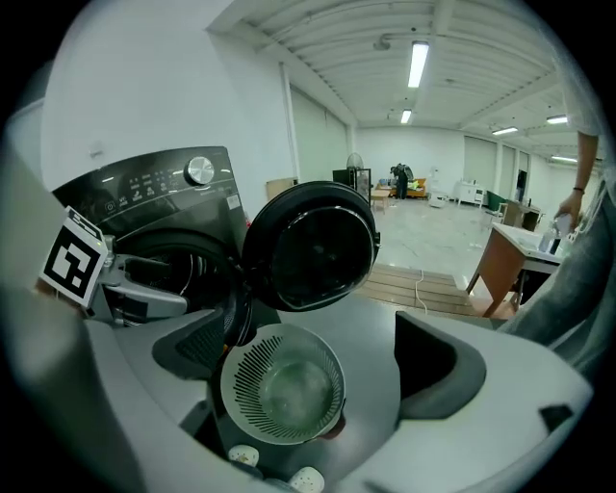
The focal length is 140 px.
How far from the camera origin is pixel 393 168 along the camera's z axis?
14.325ft

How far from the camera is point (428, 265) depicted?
4.560 ft

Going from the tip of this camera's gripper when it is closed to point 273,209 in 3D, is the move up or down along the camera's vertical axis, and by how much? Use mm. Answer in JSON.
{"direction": "up", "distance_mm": 137}

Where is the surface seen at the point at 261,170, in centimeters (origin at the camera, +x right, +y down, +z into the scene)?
(-49.3, -77.3, 140.7)

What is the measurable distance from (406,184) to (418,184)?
49.8cm

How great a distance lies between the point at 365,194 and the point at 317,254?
3151 millimetres

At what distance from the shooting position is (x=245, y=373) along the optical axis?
1.258 ft

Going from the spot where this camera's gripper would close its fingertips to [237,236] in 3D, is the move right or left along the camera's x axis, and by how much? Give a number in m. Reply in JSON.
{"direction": "left", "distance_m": 0.195}

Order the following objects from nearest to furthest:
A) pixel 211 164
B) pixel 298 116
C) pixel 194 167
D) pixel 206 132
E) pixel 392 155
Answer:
pixel 194 167
pixel 211 164
pixel 206 132
pixel 298 116
pixel 392 155

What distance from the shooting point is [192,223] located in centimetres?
27.2

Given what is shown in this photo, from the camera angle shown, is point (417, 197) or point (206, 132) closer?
point (206, 132)

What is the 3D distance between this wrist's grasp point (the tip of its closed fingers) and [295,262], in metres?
0.30

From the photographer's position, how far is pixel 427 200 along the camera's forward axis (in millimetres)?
4132

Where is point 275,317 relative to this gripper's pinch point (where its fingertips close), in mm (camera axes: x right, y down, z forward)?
(-138, 281, 501)

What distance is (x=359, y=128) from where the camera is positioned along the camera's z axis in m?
4.32

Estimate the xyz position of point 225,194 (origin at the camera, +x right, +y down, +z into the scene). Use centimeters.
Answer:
(-21.4, -13.0, 33.8)

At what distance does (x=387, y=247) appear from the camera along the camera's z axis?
1864mm

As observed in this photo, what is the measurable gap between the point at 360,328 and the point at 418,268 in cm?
121.3

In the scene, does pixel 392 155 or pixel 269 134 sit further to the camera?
pixel 392 155

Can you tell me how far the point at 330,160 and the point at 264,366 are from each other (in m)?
3.87

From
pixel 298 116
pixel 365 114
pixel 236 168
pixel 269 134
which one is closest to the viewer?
pixel 236 168

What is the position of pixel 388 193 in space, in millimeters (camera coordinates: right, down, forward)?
(2019, -1270, 3255)

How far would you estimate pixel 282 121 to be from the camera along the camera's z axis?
153.1cm

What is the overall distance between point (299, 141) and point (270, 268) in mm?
2486

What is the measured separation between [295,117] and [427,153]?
15.518 feet

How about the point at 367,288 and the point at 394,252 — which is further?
the point at 394,252

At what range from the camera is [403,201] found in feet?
13.60
